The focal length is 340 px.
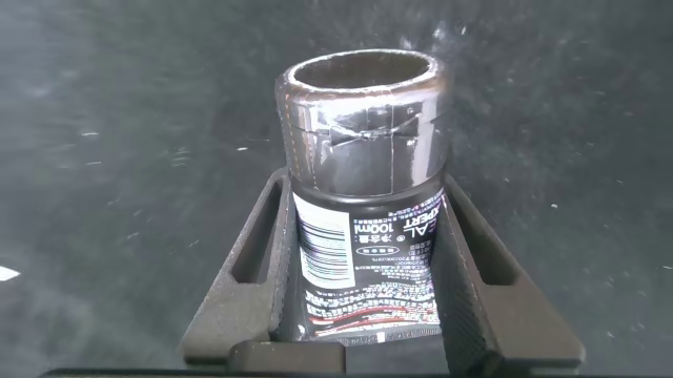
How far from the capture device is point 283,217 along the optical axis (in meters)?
0.09

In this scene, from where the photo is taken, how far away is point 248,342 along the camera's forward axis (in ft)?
0.20

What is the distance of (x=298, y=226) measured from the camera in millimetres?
103

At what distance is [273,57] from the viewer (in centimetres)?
13.3

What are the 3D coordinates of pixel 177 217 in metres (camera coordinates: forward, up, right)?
(0.159, -0.012, -0.073)

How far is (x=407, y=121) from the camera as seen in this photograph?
0.08 m

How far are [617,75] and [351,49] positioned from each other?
10.5 centimetres

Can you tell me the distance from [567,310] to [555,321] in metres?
0.13

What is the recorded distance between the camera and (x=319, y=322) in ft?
0.38

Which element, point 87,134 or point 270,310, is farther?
point 87,134

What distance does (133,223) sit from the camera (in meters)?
0.16

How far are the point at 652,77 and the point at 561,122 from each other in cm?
3.6

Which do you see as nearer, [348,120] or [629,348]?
[348,120]

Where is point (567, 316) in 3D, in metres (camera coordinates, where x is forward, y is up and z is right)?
(0.173, -0.064, 0.119)

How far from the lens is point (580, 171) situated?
0.15 meters

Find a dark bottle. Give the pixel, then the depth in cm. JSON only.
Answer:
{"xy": [367, 200], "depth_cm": 9.0}

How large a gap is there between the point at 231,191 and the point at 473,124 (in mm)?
108
